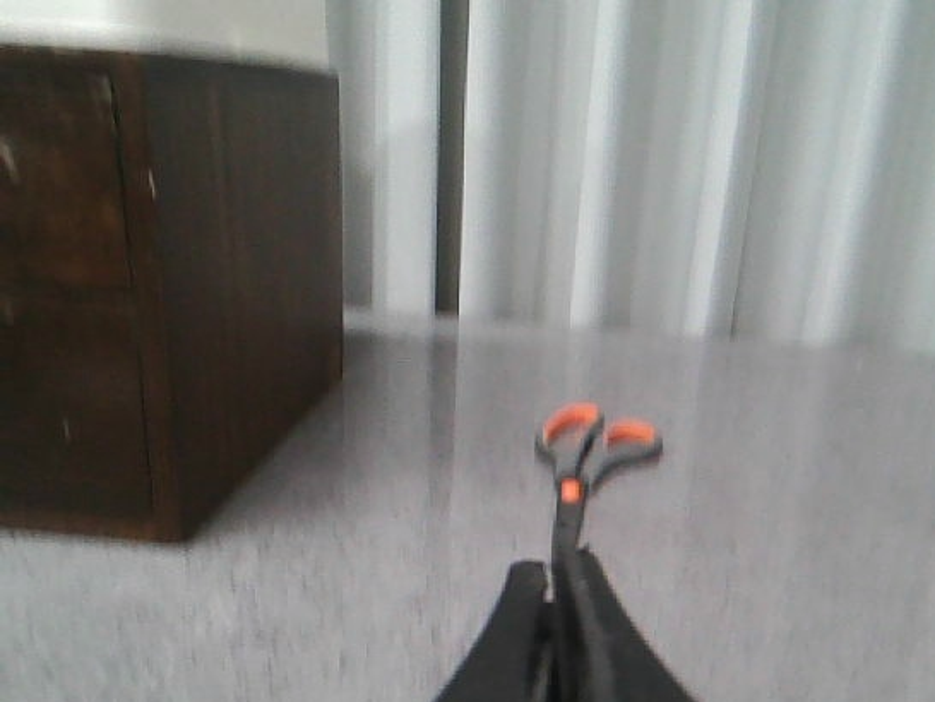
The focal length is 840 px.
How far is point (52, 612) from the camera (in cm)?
34.3
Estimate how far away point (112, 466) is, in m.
0.378
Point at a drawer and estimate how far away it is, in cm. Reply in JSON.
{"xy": [62, 214], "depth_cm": 34.0}
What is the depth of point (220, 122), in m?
0.390
